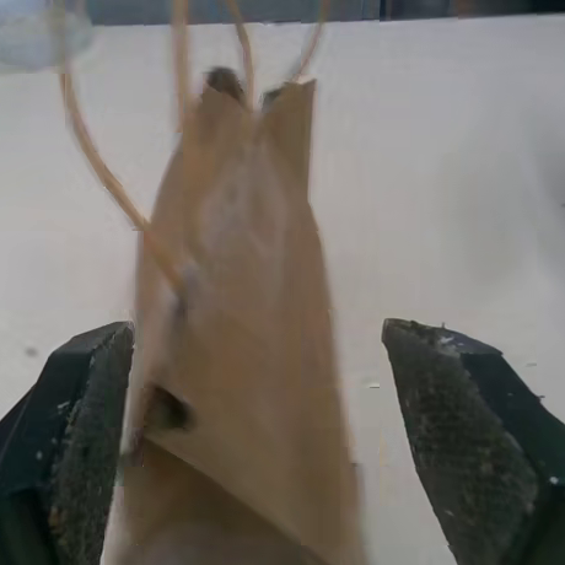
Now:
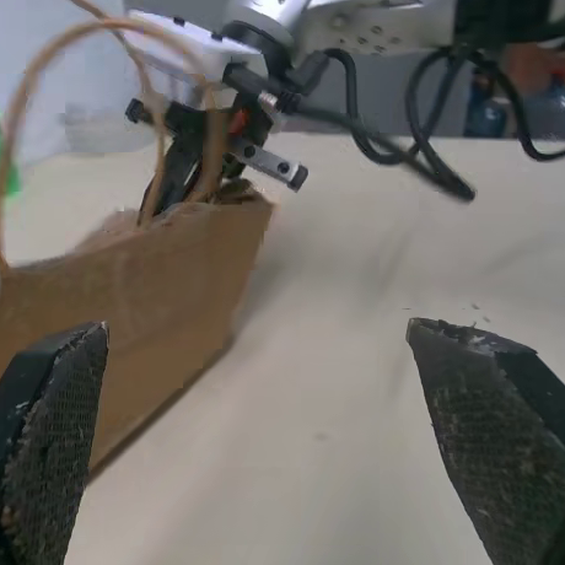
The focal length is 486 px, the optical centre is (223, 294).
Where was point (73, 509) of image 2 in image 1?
on the gripper
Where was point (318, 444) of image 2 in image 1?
hidden
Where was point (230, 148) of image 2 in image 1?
moved
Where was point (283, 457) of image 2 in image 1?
hidden
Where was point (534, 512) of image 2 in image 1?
on the gripper
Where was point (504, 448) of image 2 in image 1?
on the gripper
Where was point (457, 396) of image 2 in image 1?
on the gripper
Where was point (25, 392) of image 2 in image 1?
on the gripper
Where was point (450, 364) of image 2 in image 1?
on the gripper
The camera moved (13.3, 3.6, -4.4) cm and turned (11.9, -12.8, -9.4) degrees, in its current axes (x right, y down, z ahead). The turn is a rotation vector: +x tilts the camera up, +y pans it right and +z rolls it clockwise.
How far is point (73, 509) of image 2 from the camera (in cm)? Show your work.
Same point in image 1: it moves with the camera, so can't triangulate
Estimated depth ≈ 7.9 cm
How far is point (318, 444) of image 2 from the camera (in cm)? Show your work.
Same point in image 1: hidden, so can't triangulate
Estimated depth ≈ 24.6 cm
